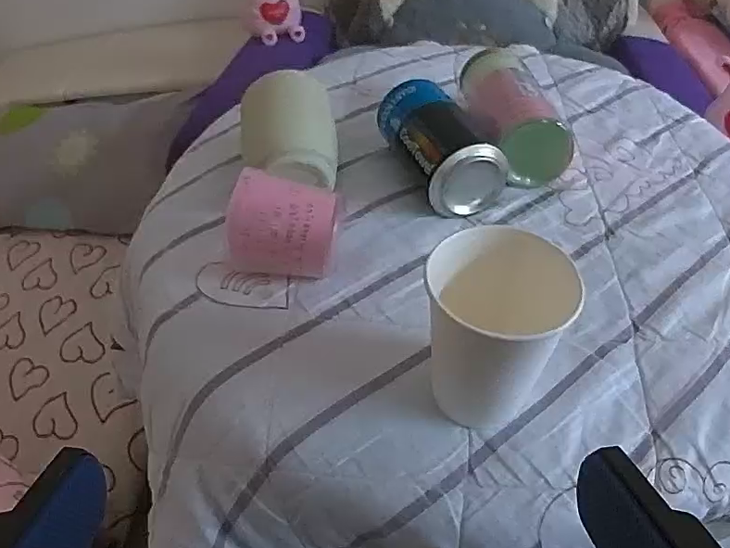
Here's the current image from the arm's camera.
1. What gripper opening do I need for the pink cup seen at (x=281, y=230)? Roughly is fine.
Around 7 cm
2. How far from the camera would you say the striped quilt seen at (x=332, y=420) is? Roughly is fine.
Around 30 cm
3. Between the pale green cup seen at (x=287, y=128) and the pink cup seen at (x=281, y=230), which is at greater depth?
The pale green cup
4. Order the white paper cup seen at (x=497, y=341) and the dark can seen at (x=443, y=146) by distance to the camera: which is closest?
The white paper cup
5. At what distance from the camera does the pink-green can seen at (x=522, y=119) appear? Roughly is fine.
Around 40 cm
